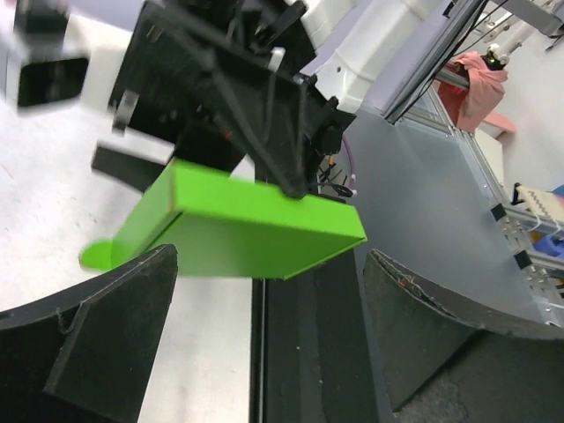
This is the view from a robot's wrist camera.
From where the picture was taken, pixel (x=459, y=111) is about 131.7 cm away.
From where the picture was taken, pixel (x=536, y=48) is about 235.3 cm away.
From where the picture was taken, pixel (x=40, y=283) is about 33.7 cm away.
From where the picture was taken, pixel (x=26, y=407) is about 6.7 cm away.
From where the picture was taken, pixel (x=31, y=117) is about 44.9 cm away.
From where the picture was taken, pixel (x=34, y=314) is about 7.5 cm away.
